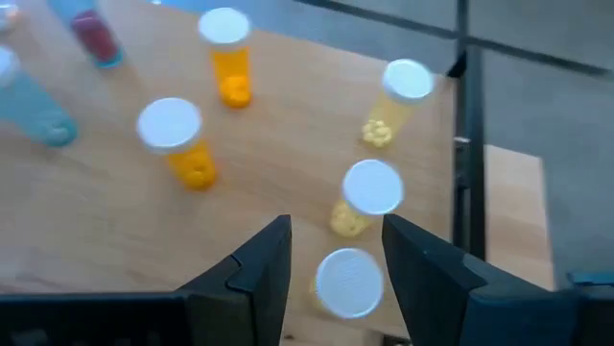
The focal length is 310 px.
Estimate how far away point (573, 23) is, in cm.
186.1
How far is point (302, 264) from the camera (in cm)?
18.2
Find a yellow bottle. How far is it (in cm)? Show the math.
Location: (169, 123)
Edges: (166, 157), (202, 123)
Span in pixels = sqrt((202 - 166)**2 + (157 - 123)**2) = 50 px
Real span ~ 2.3 cm
Depth = focal length * real span / span in pixels = 310 * 2.3 / 50 = 14.3 cm
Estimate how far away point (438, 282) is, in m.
0.070
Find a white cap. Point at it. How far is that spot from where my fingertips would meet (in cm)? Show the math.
Where the fingertips would meet: pixel (343, 225), depth ~ 10.9 cm
White cap: pixel (348, 275), depth ~ 12.0 cm
Ahead = object depth - fingertip depth = 12.0 - 10.9 = 1.1 cm
Right of the fingertips ~ 0.3 cm
Down from the fingertips ~ 2.1 cm
Straight-line distance = sqrt(ahead**2 + right**2 + down**2) = sqrt(1.1**2 + 0.3**2 + 2.1**2) = 2.4 cm
